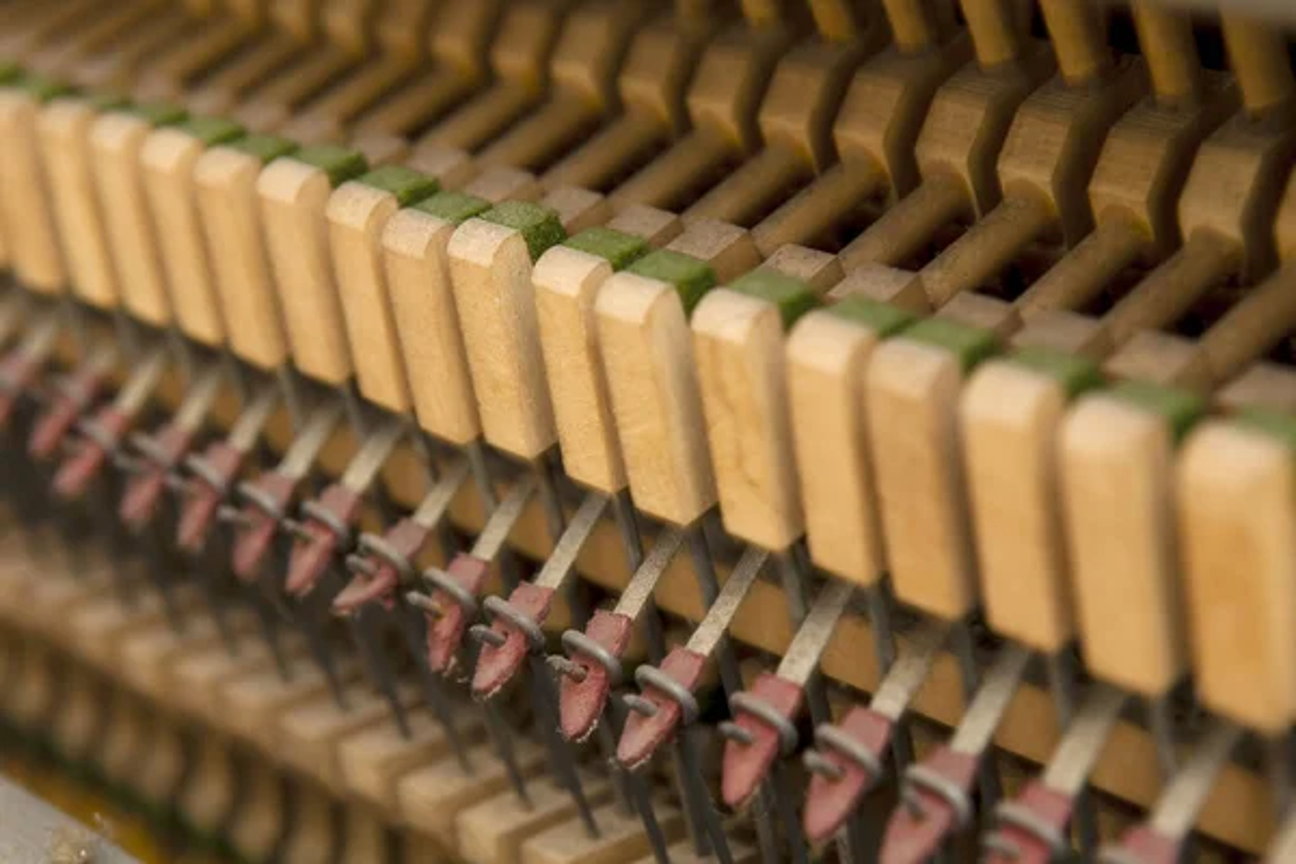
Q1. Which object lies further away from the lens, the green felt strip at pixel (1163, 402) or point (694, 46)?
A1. The more distant is point (694, 46).

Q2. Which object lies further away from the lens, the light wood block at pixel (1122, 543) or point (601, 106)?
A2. The more distant is point (601, 106).

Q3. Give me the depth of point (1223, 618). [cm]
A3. Estimated at 28.4 cm.

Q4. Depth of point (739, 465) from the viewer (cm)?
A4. About 32.4 cm.

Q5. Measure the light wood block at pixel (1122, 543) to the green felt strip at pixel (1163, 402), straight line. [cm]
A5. My estimate is 1.4 cm.

